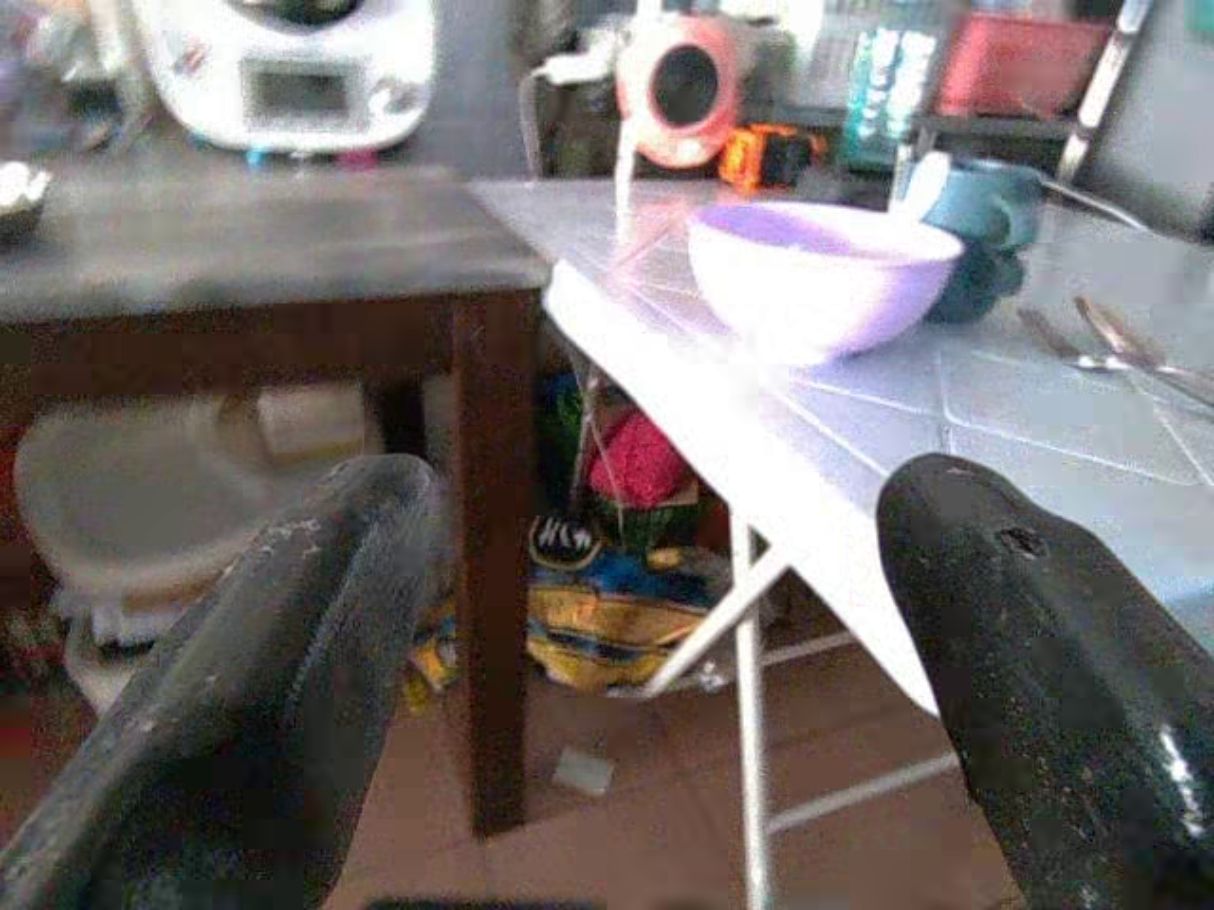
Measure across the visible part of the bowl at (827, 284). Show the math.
Real size ≈ 11.9 cm
Endpoints: (698, 284), (943, 284)
Size in the image = 943 - 698 = 245 px
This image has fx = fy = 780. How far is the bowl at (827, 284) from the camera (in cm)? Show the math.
Distance = focal length · real size / size in the image = 780 · 11.9 / 245 = 37.9 cm
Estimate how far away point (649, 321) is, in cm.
46.1
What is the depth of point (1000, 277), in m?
0.439
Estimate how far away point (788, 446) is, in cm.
32.9
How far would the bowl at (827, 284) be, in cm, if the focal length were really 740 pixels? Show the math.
Distance = focal length · real size / size in the image = 740 · 11.9 / 245 = 35.9 cm
